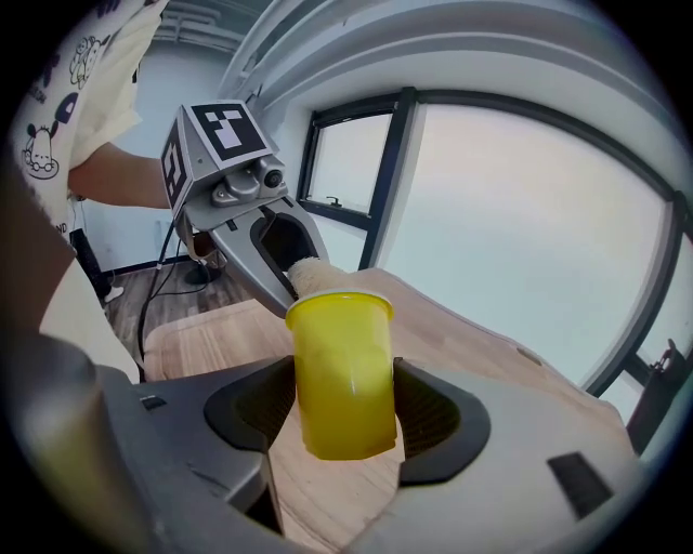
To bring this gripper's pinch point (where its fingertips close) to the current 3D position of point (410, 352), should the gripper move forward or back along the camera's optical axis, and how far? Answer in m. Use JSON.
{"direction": "forward", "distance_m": 0.204}

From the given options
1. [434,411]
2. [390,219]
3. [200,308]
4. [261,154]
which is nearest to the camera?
[434,411]

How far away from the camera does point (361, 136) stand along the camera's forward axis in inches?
35.86

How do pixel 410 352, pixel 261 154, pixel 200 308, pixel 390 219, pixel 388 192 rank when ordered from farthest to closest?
pixel 200 308
pixel 390 219
pixel 388 192
pixel 410 352
pixel 261 154

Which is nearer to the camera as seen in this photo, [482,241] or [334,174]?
[482,241]

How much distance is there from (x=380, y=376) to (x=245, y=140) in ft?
0.61

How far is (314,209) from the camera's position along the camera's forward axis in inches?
51.38

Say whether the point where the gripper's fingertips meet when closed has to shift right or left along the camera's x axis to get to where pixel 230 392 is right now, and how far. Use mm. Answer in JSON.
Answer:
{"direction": "left", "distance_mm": 34}

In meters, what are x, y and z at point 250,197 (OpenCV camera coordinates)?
(-0.079, -0.065, 0.116)

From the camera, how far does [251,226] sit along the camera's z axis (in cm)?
11.9

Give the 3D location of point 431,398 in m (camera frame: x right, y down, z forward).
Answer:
(0.033, 0.048, 0.051)

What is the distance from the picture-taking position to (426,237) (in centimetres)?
82.7

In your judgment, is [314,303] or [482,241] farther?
[482,241]

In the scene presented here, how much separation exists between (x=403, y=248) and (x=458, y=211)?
14.27 inches

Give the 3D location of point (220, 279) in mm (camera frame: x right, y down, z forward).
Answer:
(-1306, 38, 1439)

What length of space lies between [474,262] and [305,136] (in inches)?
62.04

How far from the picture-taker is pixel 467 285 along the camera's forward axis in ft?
2.38

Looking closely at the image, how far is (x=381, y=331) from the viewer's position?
83 millimetres

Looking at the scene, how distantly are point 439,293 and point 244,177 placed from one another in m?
0.96

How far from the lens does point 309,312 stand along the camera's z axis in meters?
0.08

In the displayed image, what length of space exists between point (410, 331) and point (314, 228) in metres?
0.33

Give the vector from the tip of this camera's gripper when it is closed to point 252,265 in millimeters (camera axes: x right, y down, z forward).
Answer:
(-63, -61, 5)

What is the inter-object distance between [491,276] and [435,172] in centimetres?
59.8

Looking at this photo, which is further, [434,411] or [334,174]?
[334,174]

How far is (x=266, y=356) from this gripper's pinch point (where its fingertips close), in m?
0.20

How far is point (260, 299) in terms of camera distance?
0.12 m

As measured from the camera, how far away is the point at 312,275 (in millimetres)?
119
